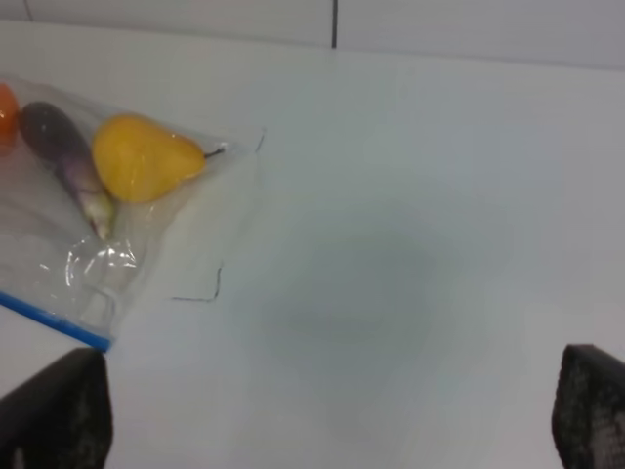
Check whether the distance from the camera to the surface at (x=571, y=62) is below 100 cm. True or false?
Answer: True.
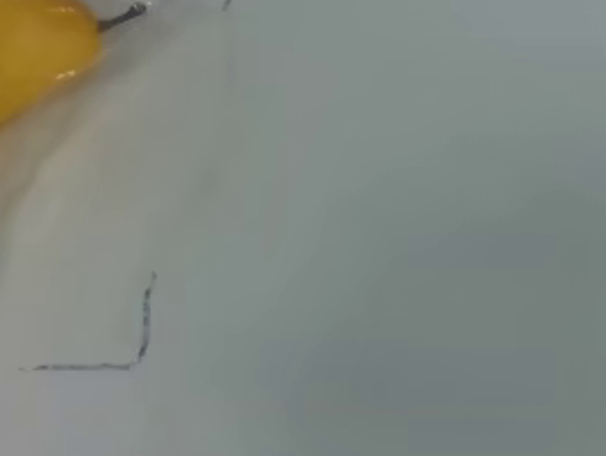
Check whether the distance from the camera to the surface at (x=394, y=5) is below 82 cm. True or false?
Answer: True.
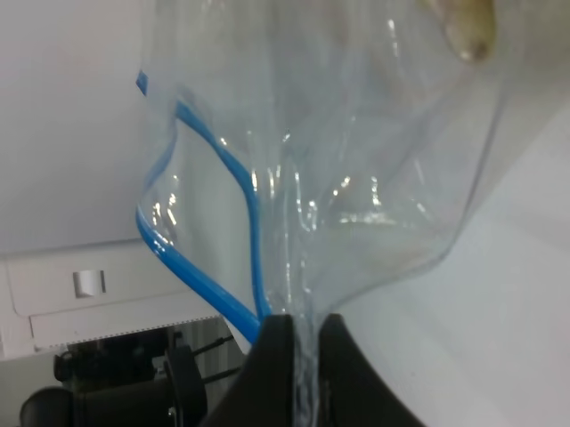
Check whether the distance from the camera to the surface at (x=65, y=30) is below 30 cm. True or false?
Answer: False.
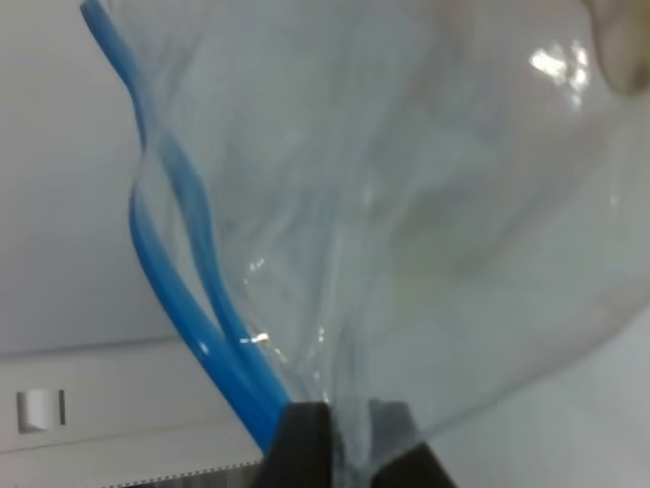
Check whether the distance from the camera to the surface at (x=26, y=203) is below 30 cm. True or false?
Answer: False.
